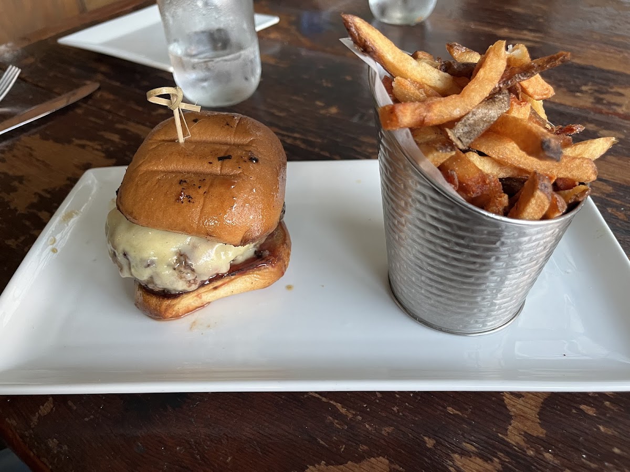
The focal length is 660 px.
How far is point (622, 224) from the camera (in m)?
0.39
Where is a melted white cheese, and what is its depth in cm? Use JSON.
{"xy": [168, 255], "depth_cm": 33.2}
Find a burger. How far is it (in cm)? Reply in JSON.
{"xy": [201, 214], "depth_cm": 31.9}
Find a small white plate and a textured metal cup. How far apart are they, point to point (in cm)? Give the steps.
Small white plate: at (136, 37), depth ≈ 59.6 cm
Textured metal cup: at (455, 248), depth ≈ 29.5 cm
Offset in the image plane ≈ 29.2 cm
Depth offset = 59.6 - 29.5 = 30.1 cm
Distance = √(offset in the image plane² + depth offset²) = √(29.2² + 30.1²) = 41.9 cm
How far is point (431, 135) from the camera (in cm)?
27.8
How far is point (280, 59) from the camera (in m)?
0.58
